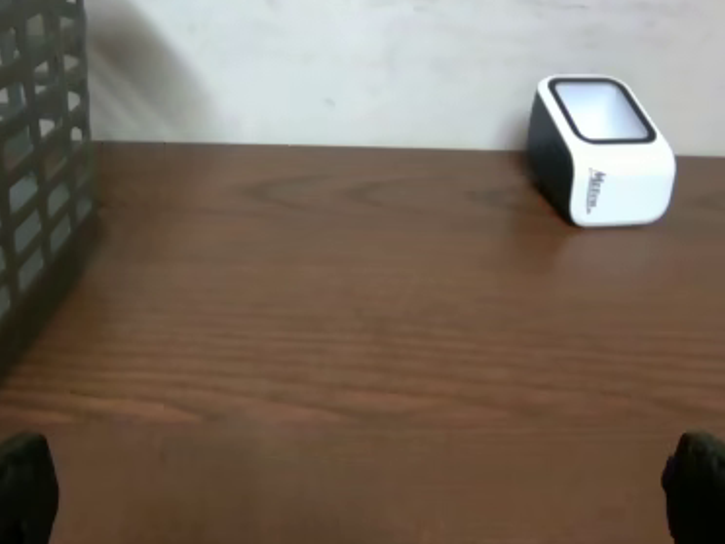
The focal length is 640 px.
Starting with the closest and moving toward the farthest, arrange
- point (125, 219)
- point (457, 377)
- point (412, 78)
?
1. point (457, 377)
2. point (125, 219)
3. point (412, 78)

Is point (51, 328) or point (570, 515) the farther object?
point (51, 328)

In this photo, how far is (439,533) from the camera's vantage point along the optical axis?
279 mm

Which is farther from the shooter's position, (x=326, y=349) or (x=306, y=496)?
(x=326, y=349)

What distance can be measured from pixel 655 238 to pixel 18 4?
45.9 cm

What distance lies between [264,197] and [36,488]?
17.23 inches

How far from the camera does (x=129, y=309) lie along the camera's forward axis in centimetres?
39.0

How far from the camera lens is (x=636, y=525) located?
0.29 meters

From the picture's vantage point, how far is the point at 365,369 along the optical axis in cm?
36.0

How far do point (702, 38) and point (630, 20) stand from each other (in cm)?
7.5

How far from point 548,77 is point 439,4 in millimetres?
127

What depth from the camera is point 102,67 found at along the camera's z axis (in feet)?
1.80

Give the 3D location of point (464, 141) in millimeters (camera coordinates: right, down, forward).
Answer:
(100, -128, 618)

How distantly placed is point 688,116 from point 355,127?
0.33 m

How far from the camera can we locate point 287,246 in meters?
0.46

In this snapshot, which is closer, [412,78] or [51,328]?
[51,328]

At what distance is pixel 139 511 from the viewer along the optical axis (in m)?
0.28

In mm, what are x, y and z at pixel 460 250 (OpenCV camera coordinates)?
(73, -16, 471)

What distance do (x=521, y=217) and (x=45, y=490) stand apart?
0.47m

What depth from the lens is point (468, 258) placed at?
46.4 cm

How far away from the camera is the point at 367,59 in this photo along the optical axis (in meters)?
0.56

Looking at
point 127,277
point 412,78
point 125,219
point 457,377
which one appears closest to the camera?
point 457,377

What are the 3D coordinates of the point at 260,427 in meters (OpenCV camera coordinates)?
(-0.051, 0.078, 0.320)
